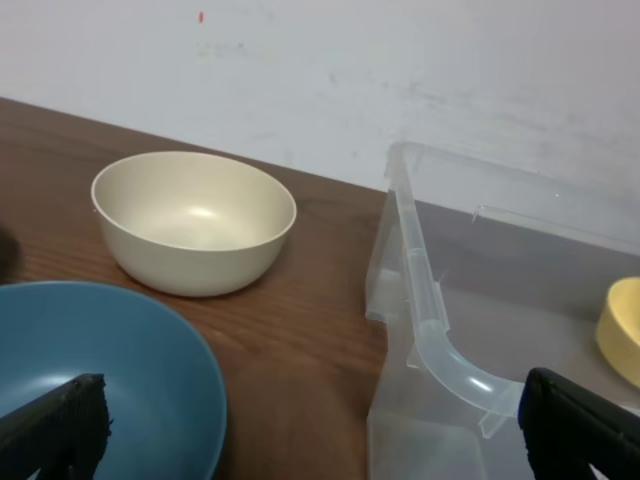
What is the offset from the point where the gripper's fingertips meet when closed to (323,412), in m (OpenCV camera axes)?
(0.006, 0.081, 0.193)

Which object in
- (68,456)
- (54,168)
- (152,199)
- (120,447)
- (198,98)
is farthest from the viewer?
(198,98)

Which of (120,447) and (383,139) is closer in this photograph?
(120,447)

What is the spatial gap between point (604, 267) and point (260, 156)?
1.396 ft

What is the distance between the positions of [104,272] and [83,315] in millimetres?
99

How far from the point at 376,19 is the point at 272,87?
14.9cm

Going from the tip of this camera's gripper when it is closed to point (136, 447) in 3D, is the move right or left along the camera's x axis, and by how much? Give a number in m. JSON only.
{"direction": "left", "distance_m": 0.098}

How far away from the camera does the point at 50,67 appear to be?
1.849 ft

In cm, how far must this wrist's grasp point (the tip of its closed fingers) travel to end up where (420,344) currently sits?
9.4

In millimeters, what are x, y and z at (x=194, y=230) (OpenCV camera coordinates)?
(-124, -10, 423)

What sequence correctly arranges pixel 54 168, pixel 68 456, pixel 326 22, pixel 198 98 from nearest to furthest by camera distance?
pixel 68 456 < pixel 54 168 < pixel 326 22 < pixel 198 98

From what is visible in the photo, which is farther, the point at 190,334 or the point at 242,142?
the point at 242,142

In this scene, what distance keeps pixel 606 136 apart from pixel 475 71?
189 millimetres

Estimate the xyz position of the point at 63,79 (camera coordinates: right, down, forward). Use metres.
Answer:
(-0.348, -0.218, 0.570)

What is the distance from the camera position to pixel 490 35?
50.6 cm

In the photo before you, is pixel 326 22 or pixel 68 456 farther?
pixel 326 22

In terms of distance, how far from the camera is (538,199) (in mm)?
394

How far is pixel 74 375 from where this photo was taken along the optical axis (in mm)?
259

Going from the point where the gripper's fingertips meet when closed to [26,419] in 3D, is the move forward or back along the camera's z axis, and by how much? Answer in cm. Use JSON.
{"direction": "back", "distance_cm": 2.6}

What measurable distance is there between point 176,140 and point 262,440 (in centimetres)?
45.9

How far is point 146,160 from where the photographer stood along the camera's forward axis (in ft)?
1.316

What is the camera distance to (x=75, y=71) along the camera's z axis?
564 millimetres

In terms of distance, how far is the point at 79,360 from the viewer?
261 millimetres

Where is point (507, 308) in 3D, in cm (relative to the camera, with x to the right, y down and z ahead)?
(18.6, 6.9, 43.7)

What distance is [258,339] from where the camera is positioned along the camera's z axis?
0.329 m

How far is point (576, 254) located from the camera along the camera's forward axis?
1.376 ft

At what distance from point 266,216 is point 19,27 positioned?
0.442 meters
